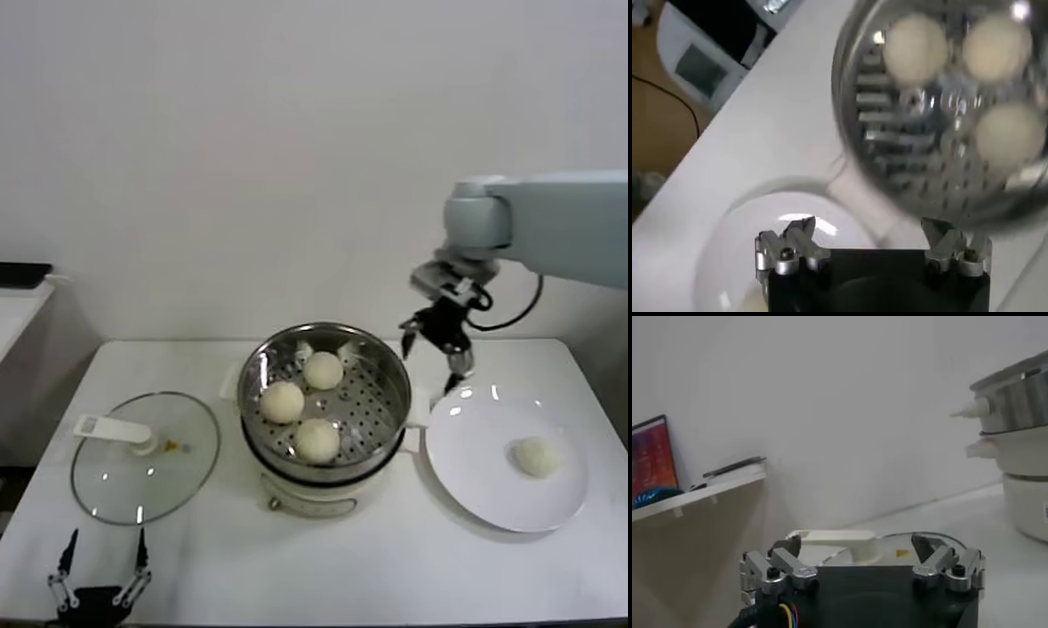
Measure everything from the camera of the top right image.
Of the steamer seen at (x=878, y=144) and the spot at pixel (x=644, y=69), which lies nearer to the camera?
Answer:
The steamer seen at (x=878, y=144)
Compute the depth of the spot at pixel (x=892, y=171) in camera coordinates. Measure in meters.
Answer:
Approx. 0.341 m
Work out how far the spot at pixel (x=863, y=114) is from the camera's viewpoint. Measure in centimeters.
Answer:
Approx. 33.9 cm
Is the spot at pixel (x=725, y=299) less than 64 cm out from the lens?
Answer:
Yes
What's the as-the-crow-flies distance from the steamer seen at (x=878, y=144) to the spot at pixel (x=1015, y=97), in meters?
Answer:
Approx. 0.179 m
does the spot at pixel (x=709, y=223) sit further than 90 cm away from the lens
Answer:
No
